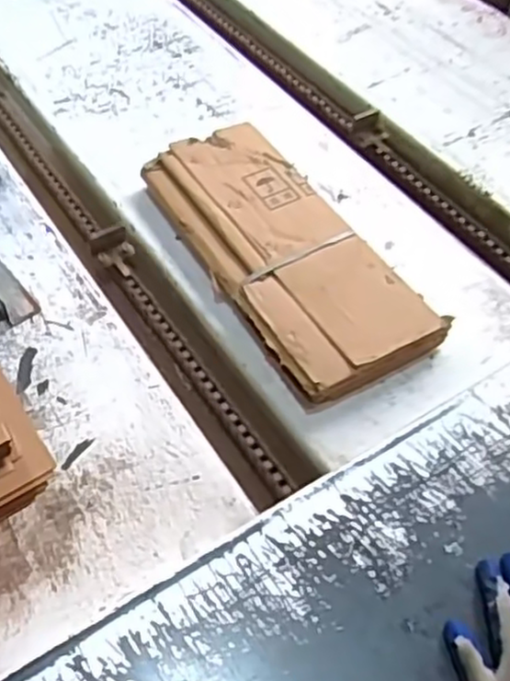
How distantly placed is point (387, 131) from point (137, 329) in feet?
1.558

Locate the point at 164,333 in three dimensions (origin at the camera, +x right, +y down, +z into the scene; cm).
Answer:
(-11.6, -0.9, 90.4)

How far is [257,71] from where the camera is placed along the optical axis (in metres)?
1.160

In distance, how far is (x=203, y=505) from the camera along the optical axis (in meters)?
0.754

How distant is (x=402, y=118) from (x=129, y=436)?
64.1 cm

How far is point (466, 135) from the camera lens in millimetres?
1060

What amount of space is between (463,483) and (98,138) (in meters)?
0.704

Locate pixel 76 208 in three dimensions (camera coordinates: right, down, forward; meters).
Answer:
(-0.251, -0.185, 0.996)

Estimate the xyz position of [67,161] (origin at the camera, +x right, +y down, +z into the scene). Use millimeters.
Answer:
(-276, -262, 1041)

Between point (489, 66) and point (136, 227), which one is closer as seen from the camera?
point (136, 227)

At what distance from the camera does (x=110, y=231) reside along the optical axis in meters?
0.954

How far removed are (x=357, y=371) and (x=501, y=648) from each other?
1.029 feet

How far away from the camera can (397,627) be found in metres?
0.647

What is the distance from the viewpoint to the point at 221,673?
617mm

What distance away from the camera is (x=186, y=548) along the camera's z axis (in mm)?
727

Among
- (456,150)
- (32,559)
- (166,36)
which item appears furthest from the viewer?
(166,36)

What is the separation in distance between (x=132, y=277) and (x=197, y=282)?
3.47 inches

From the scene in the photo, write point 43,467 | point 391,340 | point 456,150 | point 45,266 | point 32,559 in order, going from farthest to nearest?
point 456,150, point 45,266, point 391,340, point 32,559, point 43,467

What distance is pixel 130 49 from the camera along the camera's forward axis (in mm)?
1165

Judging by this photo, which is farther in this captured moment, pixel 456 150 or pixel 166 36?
pixel 166 36

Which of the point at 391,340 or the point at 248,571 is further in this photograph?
the point at 391,340

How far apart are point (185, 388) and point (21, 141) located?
0.487 meters

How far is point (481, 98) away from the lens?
1.096 metres
